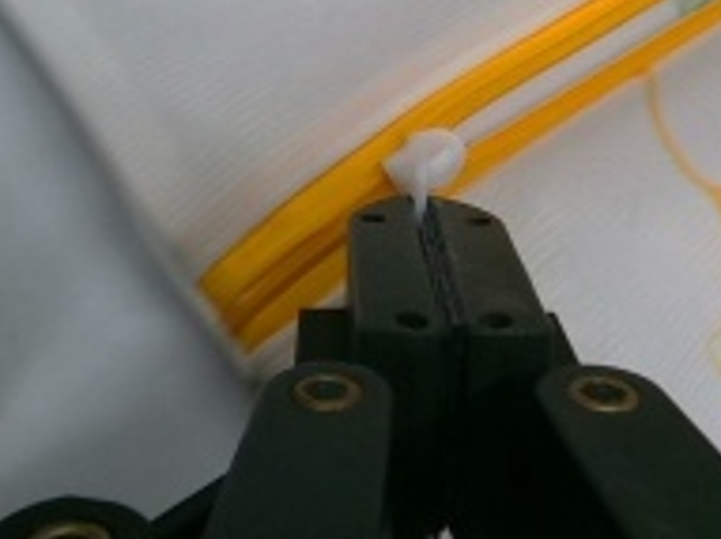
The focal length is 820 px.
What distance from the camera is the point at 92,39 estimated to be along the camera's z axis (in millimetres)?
137

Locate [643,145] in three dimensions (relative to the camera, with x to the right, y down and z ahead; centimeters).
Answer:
(5.2, -2.3, 14.8)

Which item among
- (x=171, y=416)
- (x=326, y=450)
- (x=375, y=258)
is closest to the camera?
(x=326, y=450)

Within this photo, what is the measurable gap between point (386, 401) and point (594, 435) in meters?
0.017

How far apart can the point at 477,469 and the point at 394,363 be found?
1.3 cm

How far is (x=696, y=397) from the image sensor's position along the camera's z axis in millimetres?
126

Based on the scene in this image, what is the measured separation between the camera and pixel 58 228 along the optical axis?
0.124 m

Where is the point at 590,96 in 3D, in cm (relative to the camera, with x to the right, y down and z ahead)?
(4.2, -3.1, 14.8)

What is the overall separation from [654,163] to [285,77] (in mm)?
69

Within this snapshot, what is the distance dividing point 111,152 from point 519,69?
68mm

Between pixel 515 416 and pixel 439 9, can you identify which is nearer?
pixel 515 416

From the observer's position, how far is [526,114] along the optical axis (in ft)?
0.452

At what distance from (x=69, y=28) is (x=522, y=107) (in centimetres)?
7.7

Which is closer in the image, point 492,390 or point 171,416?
point 492,390

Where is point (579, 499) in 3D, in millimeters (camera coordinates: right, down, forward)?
(17, 18, 63)

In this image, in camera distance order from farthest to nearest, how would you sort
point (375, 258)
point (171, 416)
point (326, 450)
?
point (171, 416) > point (375, 258) > point (326, 450)

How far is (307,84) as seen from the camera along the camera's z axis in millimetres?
129

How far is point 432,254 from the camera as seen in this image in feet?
0.310

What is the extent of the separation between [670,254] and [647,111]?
3.0cm

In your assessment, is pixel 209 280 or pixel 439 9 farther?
pixel 439 9

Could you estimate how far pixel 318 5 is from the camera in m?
0.138

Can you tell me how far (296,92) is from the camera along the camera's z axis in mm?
128

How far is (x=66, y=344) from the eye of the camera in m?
0.117
